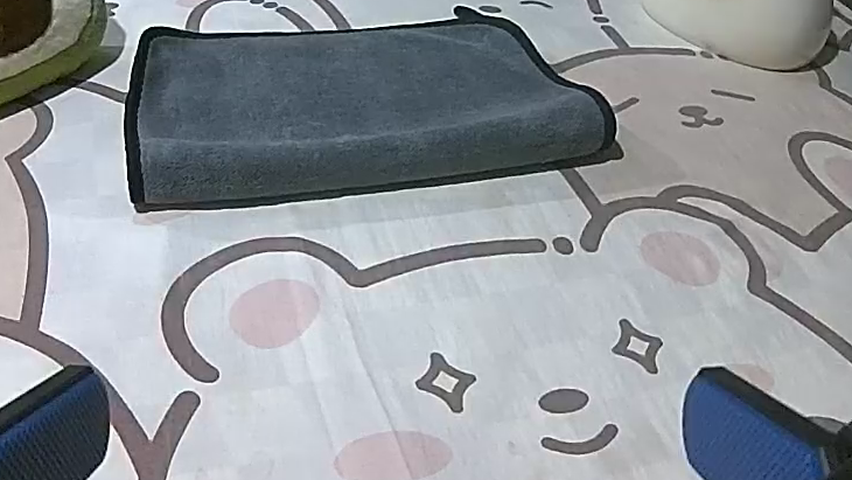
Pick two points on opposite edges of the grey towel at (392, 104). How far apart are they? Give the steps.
Physical span ≈ 29.9 cm
Opposite edges: (126, 120), (595, 92)
Span in pixels = √((595 - 126)² + (120 - 92)²) = 470 px
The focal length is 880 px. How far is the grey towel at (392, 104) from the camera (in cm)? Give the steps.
Distance from the camera = focal length × physical span / span in pixels = 880 × 29.9 / 470 = 56.0 cm
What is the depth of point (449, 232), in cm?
48.6
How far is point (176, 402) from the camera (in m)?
0.377
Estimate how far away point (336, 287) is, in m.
0.445
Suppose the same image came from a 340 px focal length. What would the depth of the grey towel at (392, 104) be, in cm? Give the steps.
Distance from the camera = focal length × physical span / span in pixels = 340 × 29.9 / 470 = 21.6 cm
